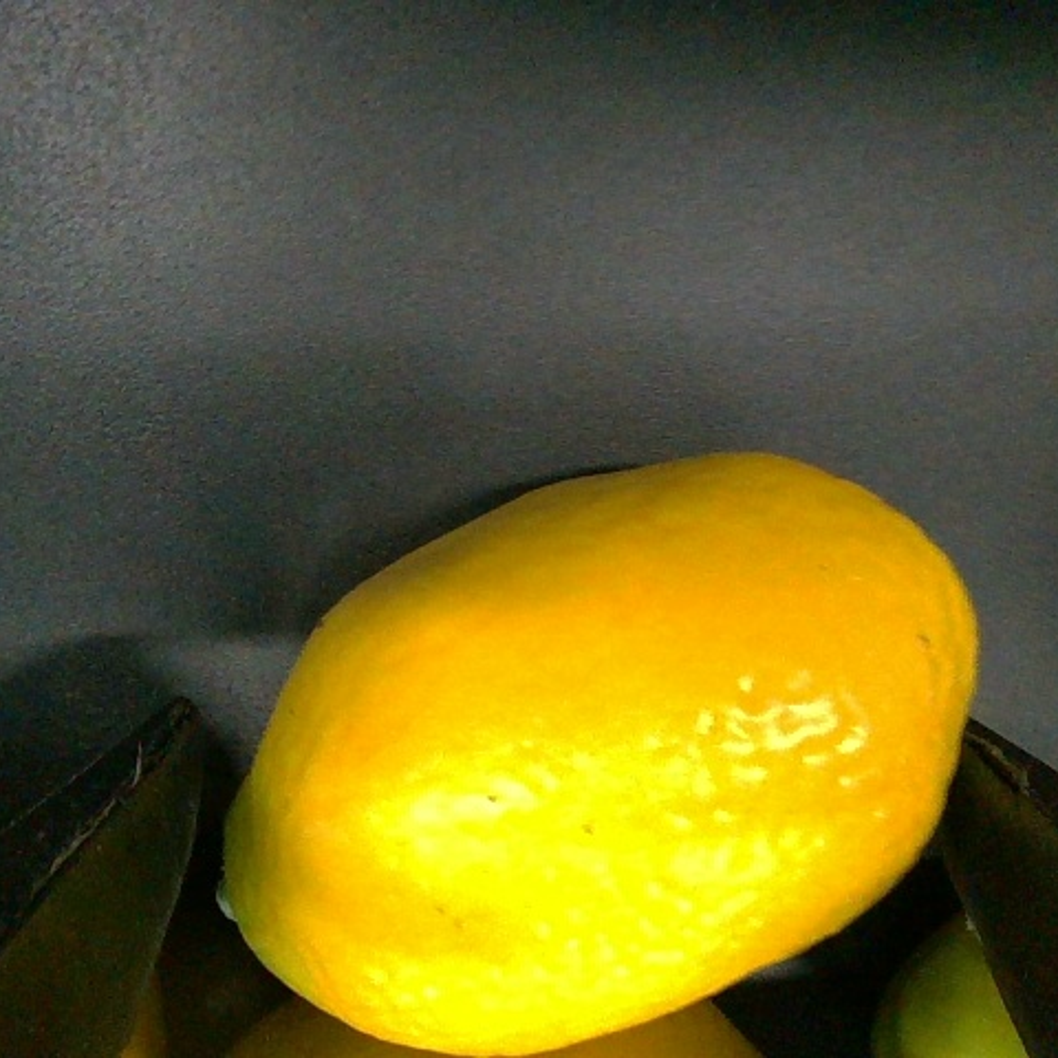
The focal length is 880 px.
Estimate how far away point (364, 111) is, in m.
0.104
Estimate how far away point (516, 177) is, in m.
0.107
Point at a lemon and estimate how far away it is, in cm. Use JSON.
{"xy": [600, 750], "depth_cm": 7.3}
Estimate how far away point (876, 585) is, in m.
0.079
